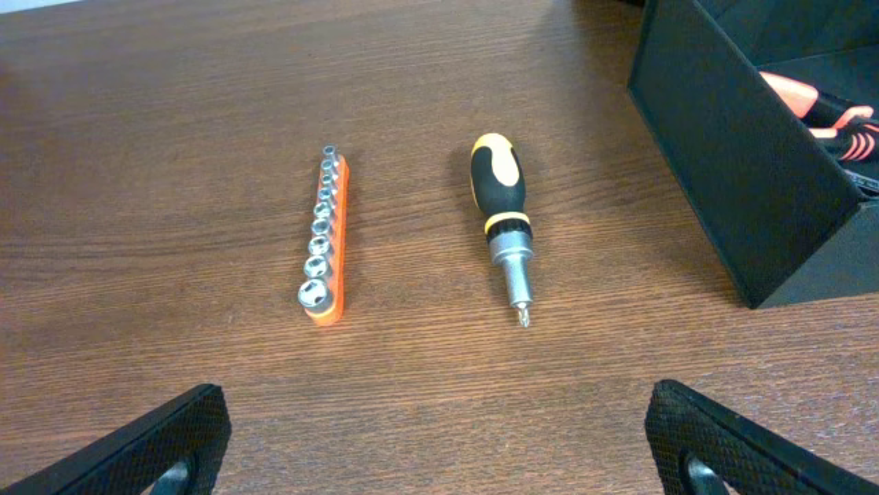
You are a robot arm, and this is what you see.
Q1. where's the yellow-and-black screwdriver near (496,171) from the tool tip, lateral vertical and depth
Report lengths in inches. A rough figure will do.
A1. right by 1 inch, then up by 0 inches, then forward by 7 inches

